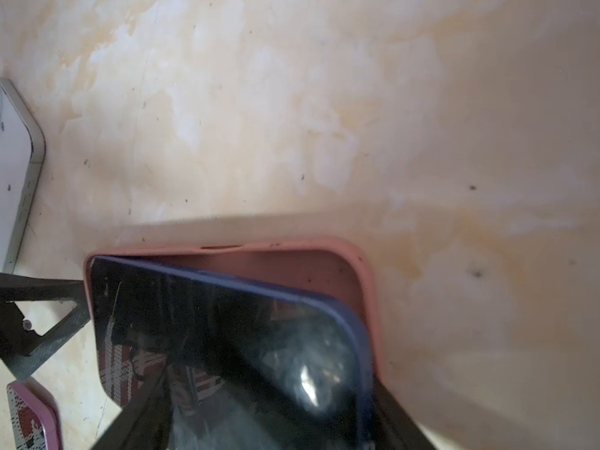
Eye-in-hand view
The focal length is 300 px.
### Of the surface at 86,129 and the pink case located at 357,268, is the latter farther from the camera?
nope

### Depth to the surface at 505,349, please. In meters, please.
Depth: 0.087 m.

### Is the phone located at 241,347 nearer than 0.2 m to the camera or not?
yep

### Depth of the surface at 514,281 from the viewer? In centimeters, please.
Maybe 8.4 cm.

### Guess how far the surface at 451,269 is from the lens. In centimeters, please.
8.9 cm from the camera.

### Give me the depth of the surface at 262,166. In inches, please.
The depth is 4.2 in.

